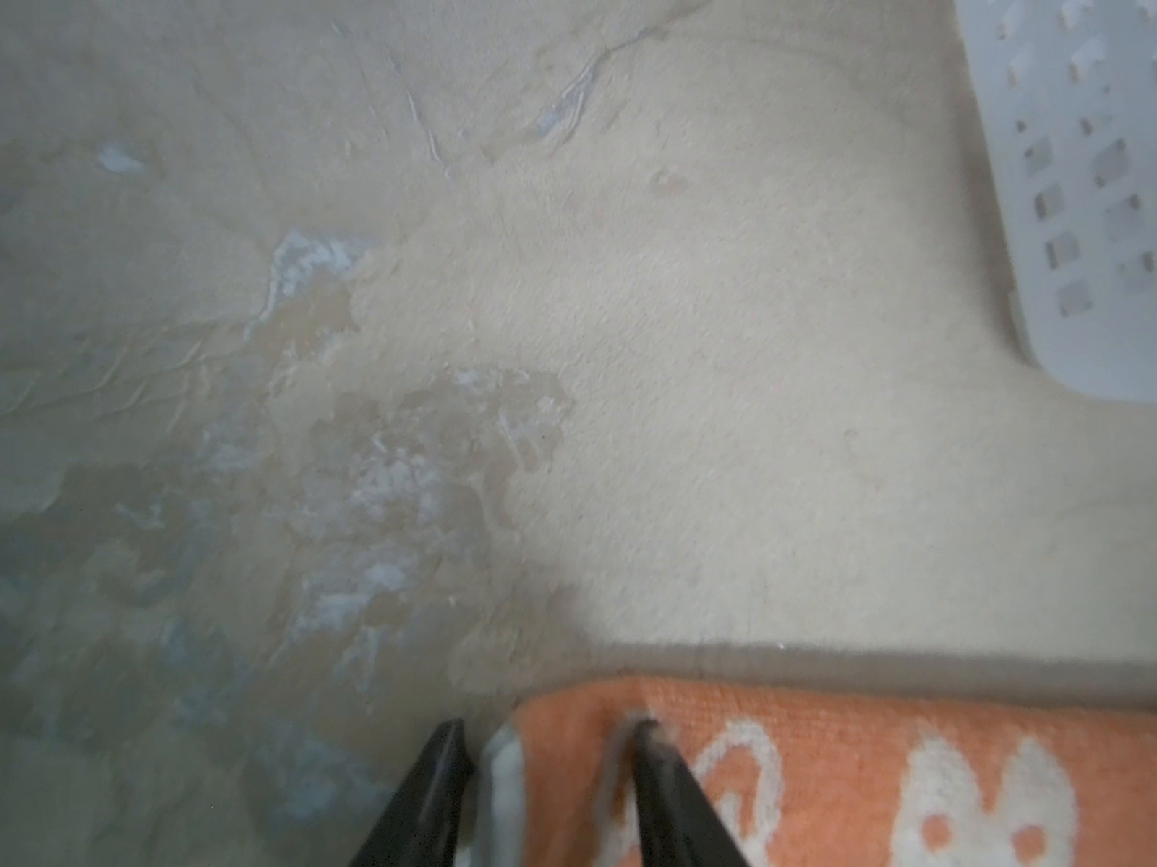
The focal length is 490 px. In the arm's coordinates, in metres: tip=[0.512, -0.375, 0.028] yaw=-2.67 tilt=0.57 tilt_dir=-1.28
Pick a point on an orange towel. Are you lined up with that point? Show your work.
Orange towel: at (836, 781)
Going straight down, the gripper lands at: (542, 678)
Gap right in the image: about 0.060 m
Gap up in the image: about -0.019 m
Image right, in the arm's axes = (cos(yaw), sin(yaw)) = (cos(-2.67), sin(-2.67)) = (-0.891, -0.454)
Image up, in the arm's axes = (-sin(yaw), cos(yaw)) = (0.454, -0.891)
Move = gap right * image right + gap up * image up = 0.060 * (-0.891, -0.454) + (-0.019) * (0.454, -0.891) = (-0.062, -0.010) m
Goal = tip + move = (0.512, -0.375) + (-0.062, -0.010) = (0.450, -0.385) m
Length of the move = sqrt((-0.062)^2 + (-0.010)^2) = 0.063 m
Lined up (within 0.02 m)? 0.063 >= 0.02, so no
